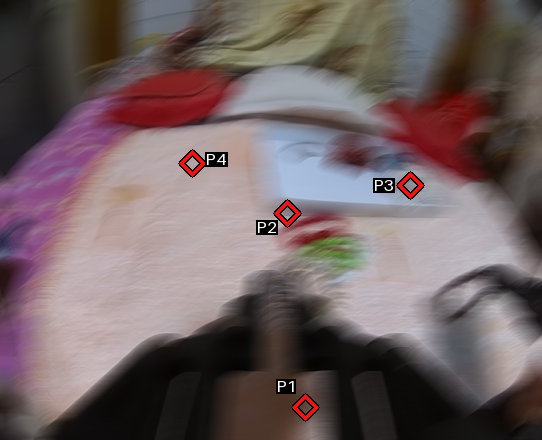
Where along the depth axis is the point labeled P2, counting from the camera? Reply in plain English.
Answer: Close to 29.3 centimeters.
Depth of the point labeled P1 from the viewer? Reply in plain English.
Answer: Looks like 14.6 centimeters.
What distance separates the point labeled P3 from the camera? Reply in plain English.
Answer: It's roughly 35.0 centimeters from the lens.
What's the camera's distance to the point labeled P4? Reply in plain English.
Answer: The depth is 35.9 centimeters.
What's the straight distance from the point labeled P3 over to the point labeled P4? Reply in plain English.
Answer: Approximately 38.5 centimeters.
